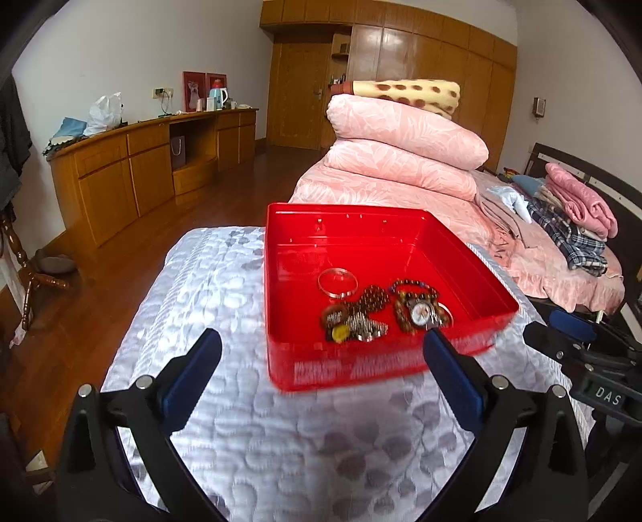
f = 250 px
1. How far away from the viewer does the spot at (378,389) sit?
19.2cm
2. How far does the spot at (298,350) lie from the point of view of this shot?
14.7cm
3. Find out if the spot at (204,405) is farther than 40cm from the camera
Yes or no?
No
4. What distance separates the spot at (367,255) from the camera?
36.5cm
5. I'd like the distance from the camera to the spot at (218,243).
34.5cm
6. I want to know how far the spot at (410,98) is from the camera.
75.0cm
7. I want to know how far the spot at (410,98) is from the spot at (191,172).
158.7cm
